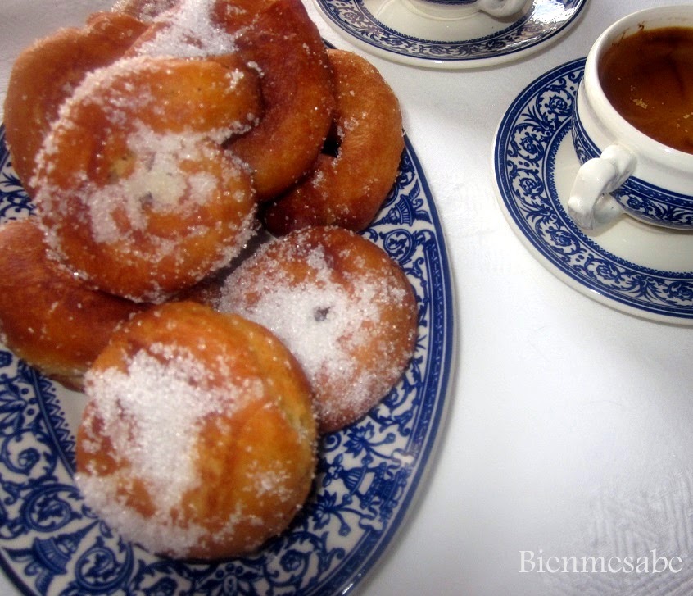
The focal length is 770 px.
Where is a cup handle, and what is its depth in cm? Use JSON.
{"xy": [599, 188], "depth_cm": 27.7}
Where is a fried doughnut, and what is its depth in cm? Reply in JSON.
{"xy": [196, 433], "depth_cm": 23.7}
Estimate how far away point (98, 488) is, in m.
0.25
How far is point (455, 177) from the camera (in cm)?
36.0
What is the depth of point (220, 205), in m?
0.26
